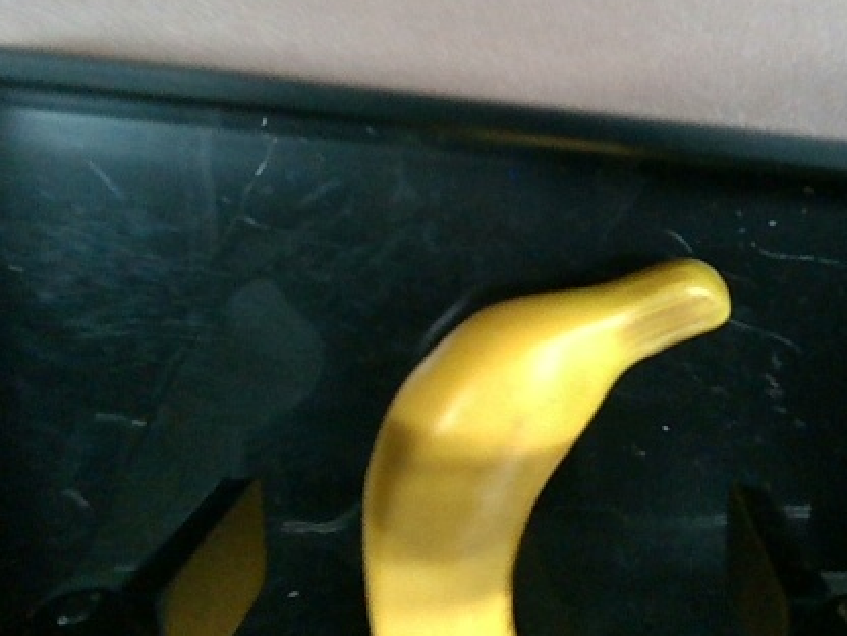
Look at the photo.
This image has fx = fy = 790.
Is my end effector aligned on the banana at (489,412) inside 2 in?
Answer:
Yep
